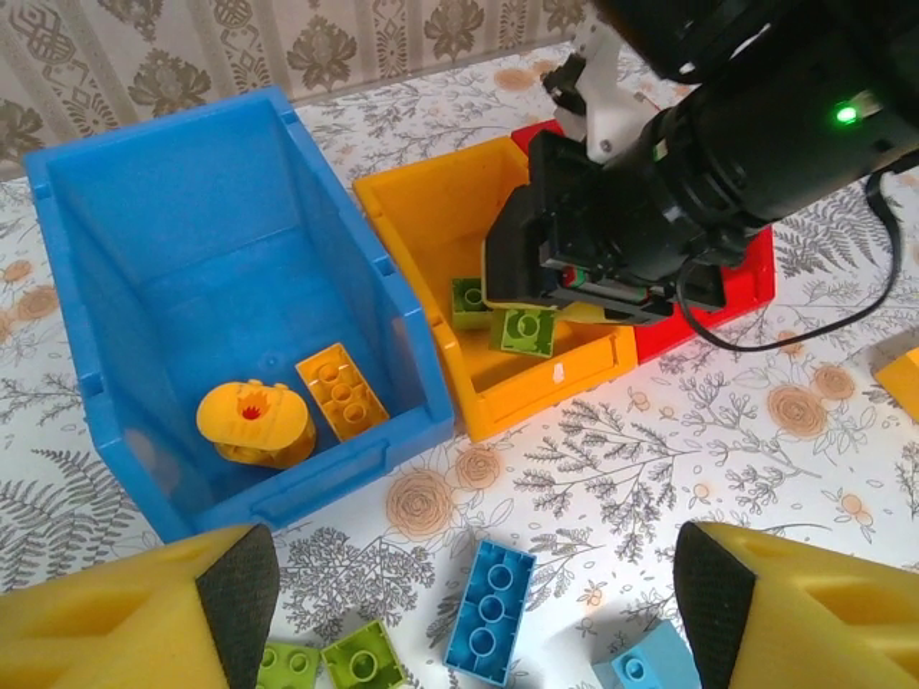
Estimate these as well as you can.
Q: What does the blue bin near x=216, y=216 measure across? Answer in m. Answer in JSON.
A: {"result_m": 0.152}
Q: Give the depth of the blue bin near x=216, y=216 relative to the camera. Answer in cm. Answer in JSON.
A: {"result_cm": 39.5}
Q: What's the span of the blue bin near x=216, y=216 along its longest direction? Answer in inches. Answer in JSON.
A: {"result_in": 9.9}
